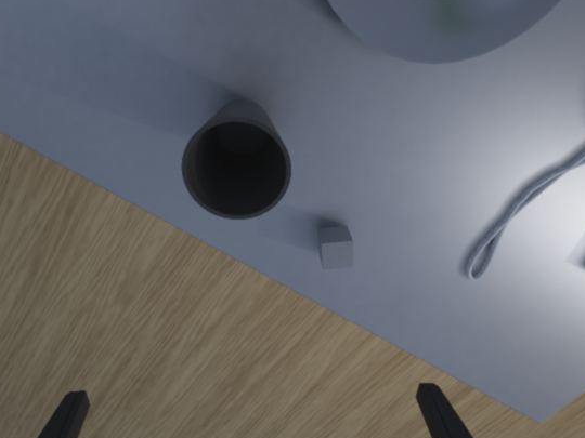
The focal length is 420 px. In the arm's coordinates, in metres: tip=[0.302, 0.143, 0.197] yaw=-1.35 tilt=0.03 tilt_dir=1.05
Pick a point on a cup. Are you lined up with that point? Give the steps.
Cup: at (237, 162)
Spot straight below the gripper: (259, 143)
Offset right in the picture ≈ -0.016 m
Offset up in the picture ≈ -0.011 m
Picture right, in the arm's axes = (cos(yaw), sin(yaw)) = (cos(-1.35), sin(-1.35)) = (0.219, -0.976)
Picture up, in the arm's axes = (-sin(yaw), cos(yaw)) = (0.976, 0.219)
Move = offset right × picture right + offset up × picture up = -0.016 × (0.219, -0.976) + (-0.011) × (0.976, 0.219) = (-0.014, 0.013) m
New position = tip + move = (0.302, 0.143) + (-0.014, 0.013) = (0.288, 0.156) m
Distance to move = √((-0.014)² + 0.013²) = 0.019 m
Lined up (within 0.02 m)? 0.019 < 0.02, so yes
